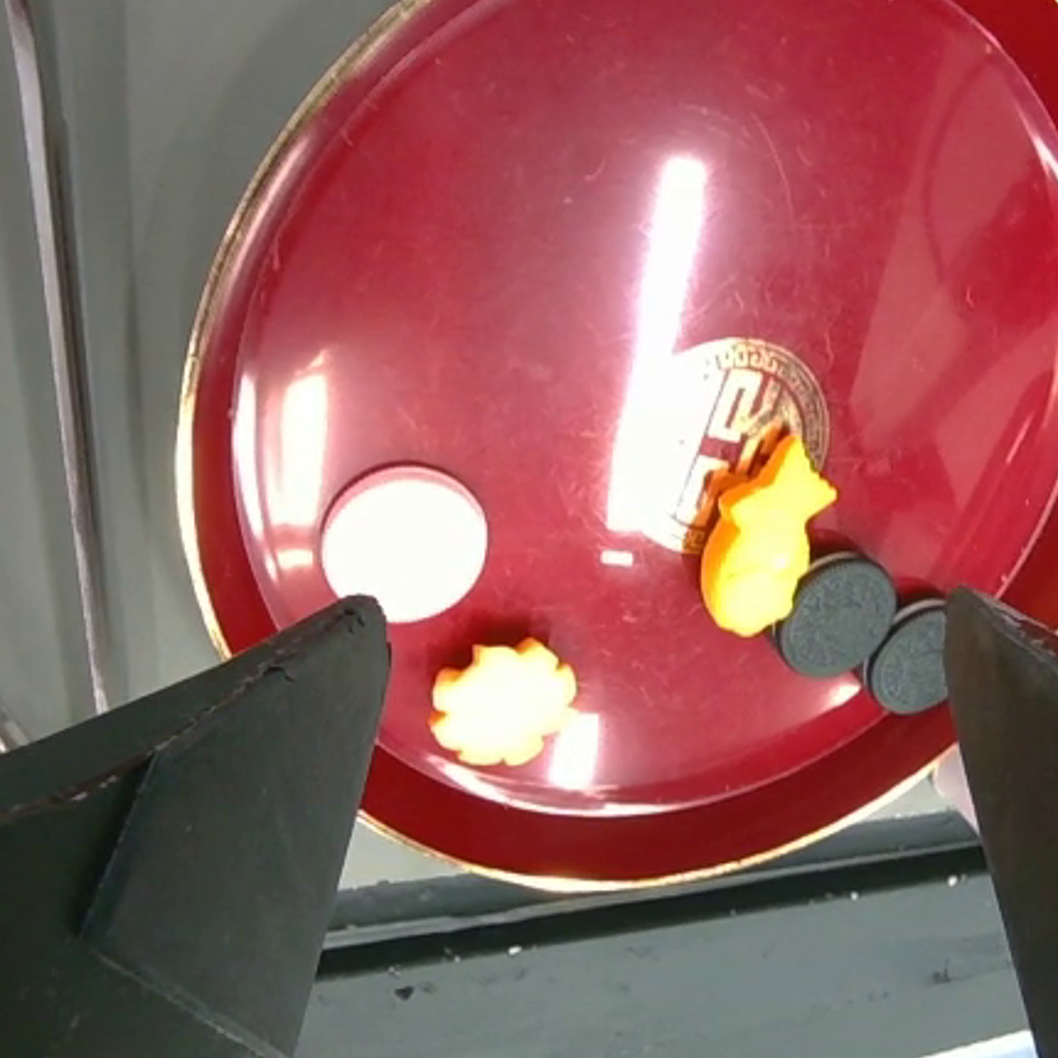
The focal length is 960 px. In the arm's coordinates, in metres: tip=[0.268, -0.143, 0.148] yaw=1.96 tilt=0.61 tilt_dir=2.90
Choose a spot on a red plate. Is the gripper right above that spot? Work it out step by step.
Red plate: pixel (682, 171)
Going straight down, the gripper lands at: (483, 392)
Error right in the picture ≈ 0.057 m
Error up in the picture ≈ 0.055 m
Picture right, in the arm's axes = (cos(yaw), sin(yaw)) = (cos(1.96), sin(1.96)) = (-0.379, 0.925)
Picture up, in the arm's axes = (-sin(yaw), cos(yaw)) = (-0.925, -0.379)
Move = error right × picture right + error up × picture up = 0.057 × (-0.379, 0.925) + 0.055 × (-0.925, -0.379) = (-0.072, 0.032) m
Goal = tip + move = (0.268, -0.143) + (-0.072, 0.032) = (0.196, -0.111) m
Length of the move = √((-0.072)² + 0.032²) = 0.079 m
Lined up (within 0.02 m)? 0.079 ≥ 0.02, so no
